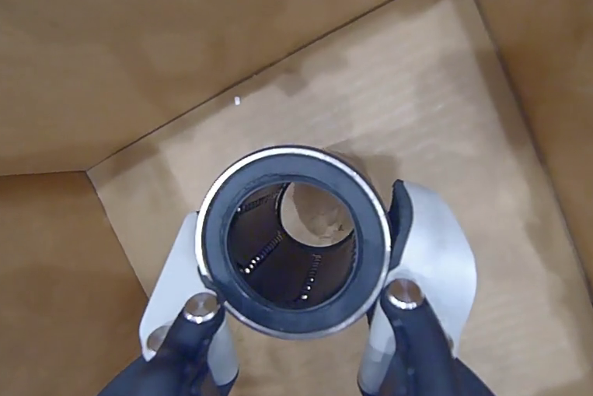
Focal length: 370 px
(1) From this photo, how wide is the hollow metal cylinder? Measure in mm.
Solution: Approximately 51 mm.
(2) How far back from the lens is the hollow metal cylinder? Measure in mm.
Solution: Looks like 185 mm.
